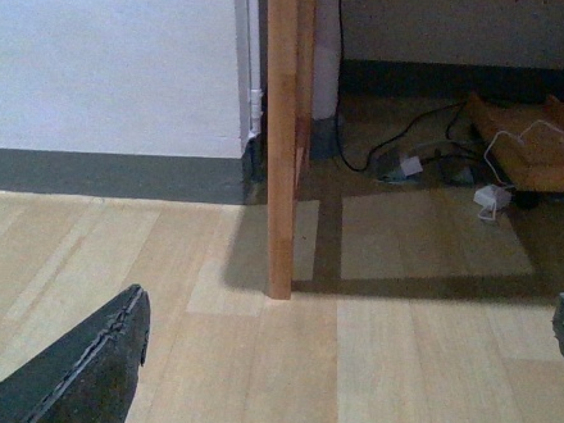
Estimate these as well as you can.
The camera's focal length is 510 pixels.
Query: Between the floor @ x=435, y=400 and the spot at pixel x=262, y=337, which is nearer the lens?
Result: the floor @ x=435, y=400
Query: Between the spot at pixel x=176, y=16 and the spot at pixel x=205, y=318, which is nearer the lens?
Result: the spot at pixel x=205, y=318
Query: Between the spot at pixel x=45, y=203 and the spot at pixel x=204, y=278, which is nearer the lens?
Result: the spot at pixel x=204, y=278
